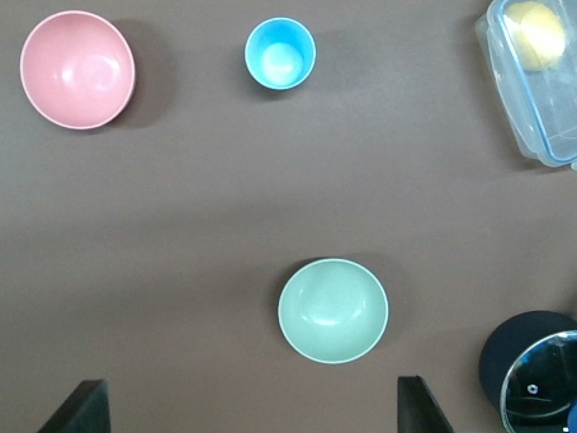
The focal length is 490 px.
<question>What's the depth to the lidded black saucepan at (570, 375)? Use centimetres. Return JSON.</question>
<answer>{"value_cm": 61.1}</answer>
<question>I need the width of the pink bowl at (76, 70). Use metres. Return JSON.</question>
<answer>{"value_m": 0.135}</answer>
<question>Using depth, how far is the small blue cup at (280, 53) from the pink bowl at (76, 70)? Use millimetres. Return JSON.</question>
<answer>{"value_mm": 253}</answer>
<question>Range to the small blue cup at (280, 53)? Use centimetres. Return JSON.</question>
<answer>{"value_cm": 60.7}</answer>
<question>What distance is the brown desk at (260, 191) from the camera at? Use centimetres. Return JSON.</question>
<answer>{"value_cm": 63.9}</answer>
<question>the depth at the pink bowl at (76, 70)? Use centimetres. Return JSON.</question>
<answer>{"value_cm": 60.4}</answer>
